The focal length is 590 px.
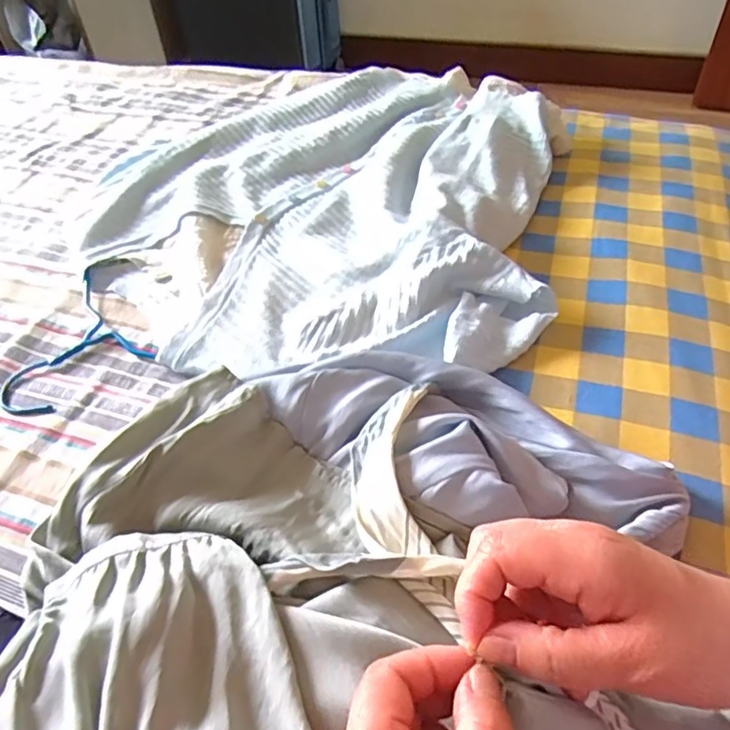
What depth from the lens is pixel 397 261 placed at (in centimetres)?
51.6

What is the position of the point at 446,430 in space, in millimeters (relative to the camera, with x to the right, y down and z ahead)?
(51, 41, 372)

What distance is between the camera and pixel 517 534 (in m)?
0.232

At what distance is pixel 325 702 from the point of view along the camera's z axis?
0.872ft

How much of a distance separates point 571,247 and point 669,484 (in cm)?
27.3

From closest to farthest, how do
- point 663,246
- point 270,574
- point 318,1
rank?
point 270,574
point 663,246
point 318,1

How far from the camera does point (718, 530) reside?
1.202 feet

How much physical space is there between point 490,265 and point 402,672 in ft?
1.145

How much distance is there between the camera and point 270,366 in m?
0.445

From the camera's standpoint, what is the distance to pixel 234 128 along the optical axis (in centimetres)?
70.6

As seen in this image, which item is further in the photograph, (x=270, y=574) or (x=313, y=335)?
(x=313, y=335)

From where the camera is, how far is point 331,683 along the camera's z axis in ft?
0.893

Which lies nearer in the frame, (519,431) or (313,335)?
(519,431)

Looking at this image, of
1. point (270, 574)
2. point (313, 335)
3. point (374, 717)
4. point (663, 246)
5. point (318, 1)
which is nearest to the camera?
point (374, 717)

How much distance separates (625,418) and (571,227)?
0.773 ft

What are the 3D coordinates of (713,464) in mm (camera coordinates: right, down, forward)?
(232, 66, 396)

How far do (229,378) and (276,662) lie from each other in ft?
0.648

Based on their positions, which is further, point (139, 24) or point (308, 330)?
point (139, 24)

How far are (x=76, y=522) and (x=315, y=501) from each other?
0.476ft

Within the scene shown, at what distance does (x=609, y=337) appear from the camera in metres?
0.473

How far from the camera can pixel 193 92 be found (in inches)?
34.26

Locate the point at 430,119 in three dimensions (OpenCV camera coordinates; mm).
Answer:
(77, -288, 695)

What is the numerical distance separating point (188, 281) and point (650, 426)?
394mm
